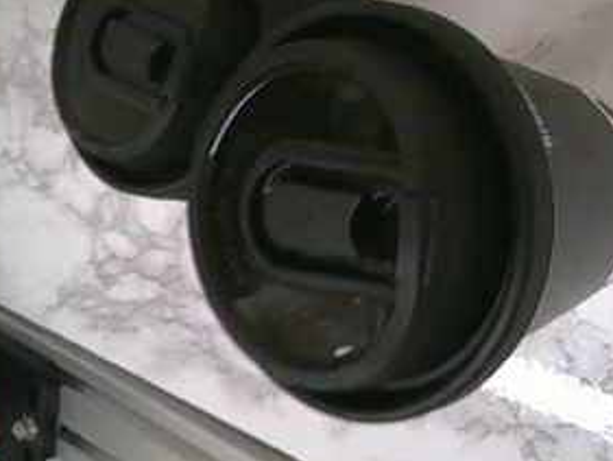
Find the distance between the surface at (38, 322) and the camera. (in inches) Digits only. 18.5
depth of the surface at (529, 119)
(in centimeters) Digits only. 15.8
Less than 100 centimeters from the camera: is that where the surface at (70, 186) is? Yes
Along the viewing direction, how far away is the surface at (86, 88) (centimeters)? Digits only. 27.6
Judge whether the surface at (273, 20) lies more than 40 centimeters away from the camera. No
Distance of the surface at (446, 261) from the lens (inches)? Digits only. 5.9
